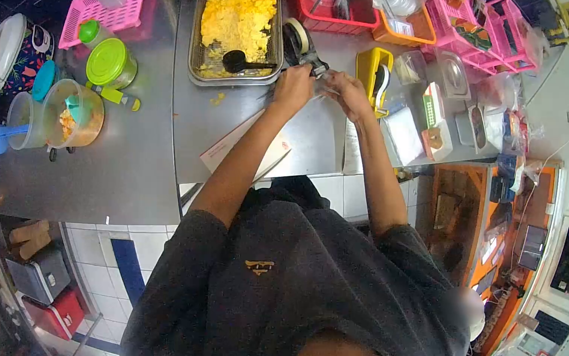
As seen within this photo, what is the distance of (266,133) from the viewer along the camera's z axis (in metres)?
0.414

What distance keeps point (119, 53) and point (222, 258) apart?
47.4 centimetres

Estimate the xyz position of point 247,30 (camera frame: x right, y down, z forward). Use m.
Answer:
(-0.088, -0.359, 0.475)

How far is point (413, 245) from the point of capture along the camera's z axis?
13.26 inches

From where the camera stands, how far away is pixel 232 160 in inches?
15.34

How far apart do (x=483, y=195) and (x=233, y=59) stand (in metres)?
1.237

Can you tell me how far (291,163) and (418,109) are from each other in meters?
0.452

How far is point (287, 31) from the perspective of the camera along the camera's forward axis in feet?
1.510

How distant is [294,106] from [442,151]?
0.568 meters

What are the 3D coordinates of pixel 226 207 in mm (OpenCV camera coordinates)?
(-97, 49, 374)

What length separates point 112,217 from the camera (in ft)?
1.636

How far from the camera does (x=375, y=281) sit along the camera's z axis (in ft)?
0.823

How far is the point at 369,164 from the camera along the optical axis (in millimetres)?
444

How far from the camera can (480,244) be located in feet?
2.793

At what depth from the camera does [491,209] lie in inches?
32.62

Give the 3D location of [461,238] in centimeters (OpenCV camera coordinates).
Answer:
(129.4, 46.3, 128.3)

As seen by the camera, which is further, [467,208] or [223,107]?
[467,208]

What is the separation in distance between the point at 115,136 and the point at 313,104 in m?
0.534

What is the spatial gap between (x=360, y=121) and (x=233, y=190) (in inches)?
11.47
